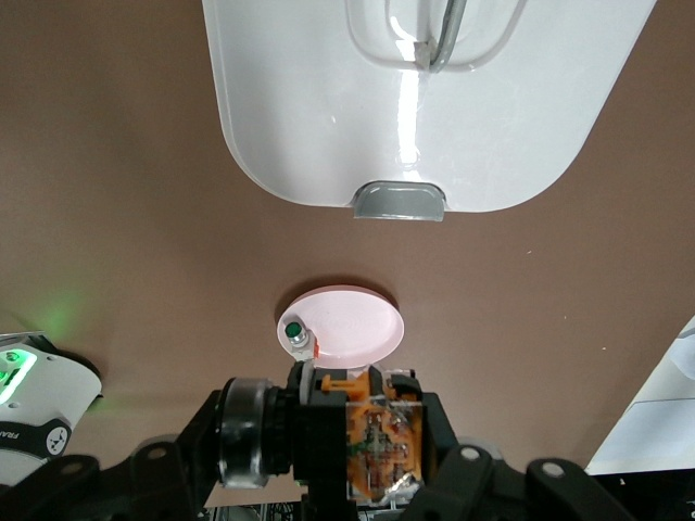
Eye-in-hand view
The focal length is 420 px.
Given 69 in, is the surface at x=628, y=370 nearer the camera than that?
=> Yes
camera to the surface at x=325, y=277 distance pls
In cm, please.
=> 55.0 cm
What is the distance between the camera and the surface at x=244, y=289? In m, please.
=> 0.560 m
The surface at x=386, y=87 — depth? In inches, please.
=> 9.4 in
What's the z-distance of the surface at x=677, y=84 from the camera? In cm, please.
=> 39.6 cm
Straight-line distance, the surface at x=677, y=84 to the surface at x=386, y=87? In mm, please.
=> 337 mm
